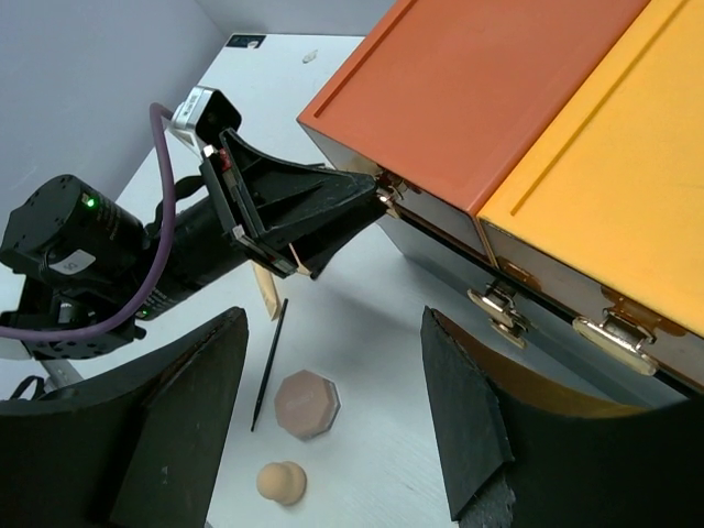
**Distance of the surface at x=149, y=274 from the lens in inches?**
11.5

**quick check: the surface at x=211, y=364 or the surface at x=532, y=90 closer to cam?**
surface at x=211, y=364

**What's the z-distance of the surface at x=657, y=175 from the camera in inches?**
7.4

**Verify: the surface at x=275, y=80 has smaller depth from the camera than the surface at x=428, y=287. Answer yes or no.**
No

